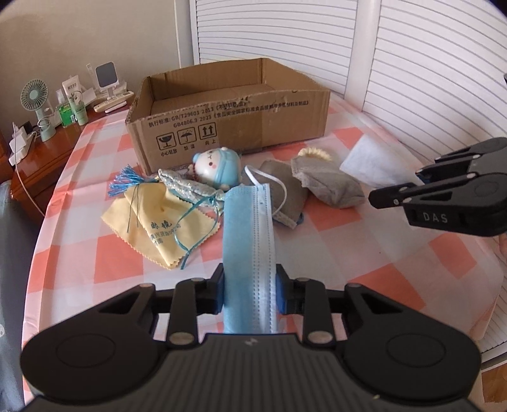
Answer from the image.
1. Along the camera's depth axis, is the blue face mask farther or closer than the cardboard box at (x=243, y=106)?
Closer
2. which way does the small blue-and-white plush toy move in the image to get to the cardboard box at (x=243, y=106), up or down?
Up
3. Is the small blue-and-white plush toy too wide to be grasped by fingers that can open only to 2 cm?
Yes
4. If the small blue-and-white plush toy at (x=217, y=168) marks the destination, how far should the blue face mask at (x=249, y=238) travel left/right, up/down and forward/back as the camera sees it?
Left 3.1 cm, then up 6.0 cm, then forward 6.8 cm
